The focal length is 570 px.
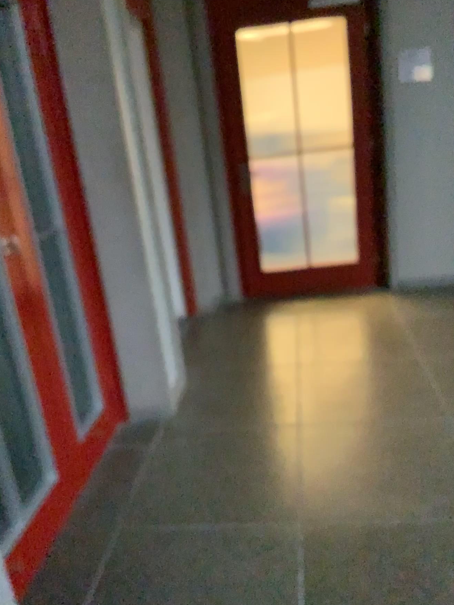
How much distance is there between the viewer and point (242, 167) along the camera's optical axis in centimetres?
435

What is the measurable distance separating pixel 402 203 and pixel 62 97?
2.71 m

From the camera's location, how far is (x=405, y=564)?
1.82m

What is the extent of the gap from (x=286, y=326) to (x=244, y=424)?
1.29 meters

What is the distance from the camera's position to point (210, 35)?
4046 mm

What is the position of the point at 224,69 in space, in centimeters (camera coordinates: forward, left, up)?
(411, 2, 170)

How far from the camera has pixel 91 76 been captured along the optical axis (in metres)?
2.45

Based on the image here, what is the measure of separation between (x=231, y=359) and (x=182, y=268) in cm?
107

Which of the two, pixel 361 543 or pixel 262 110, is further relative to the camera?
pixel 262 110

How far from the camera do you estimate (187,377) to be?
10.9 ft

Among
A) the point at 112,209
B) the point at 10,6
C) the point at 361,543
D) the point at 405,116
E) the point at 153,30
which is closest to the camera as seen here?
the point at 361,543

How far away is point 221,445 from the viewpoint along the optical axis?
262cm

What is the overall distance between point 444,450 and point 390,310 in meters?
1.77

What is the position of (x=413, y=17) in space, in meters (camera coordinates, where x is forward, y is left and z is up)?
(3.84, -1.27, 1.95)

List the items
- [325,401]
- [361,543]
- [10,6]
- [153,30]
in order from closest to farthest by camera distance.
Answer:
[361,543], [10,6], [325,401], [153,30]

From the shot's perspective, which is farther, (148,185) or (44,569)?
(148,185)

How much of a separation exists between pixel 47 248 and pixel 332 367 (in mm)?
1747

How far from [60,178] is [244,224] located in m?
2.22

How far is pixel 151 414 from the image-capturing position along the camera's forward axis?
292 cm

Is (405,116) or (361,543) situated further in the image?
(405,116)

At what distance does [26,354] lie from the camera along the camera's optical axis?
209cm

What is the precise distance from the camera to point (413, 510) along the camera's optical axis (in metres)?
2.05

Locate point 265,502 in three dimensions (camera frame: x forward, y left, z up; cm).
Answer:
(219, -15, -77)
